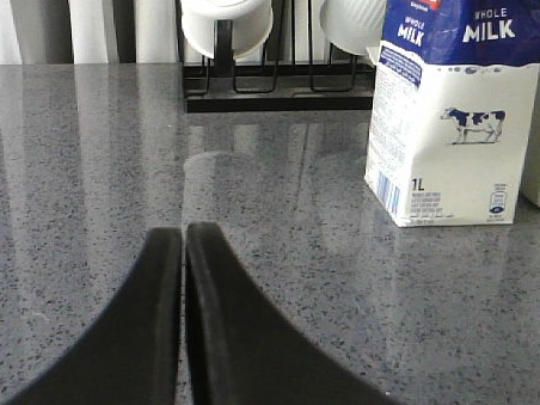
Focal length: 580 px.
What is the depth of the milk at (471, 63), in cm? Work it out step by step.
Real span ~ 9.6 cm
Edges: (379, 52), (538, 72)
Apparent span = sqrt((538 - 379)**2 + (72 - 52)**2) = 160 px
Depth = focal length * real span / apparent span = 580 * 9.6 / 160 = 34.8 cm
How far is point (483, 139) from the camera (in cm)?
34.7
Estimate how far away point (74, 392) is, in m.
0.064
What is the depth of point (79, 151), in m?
0.498
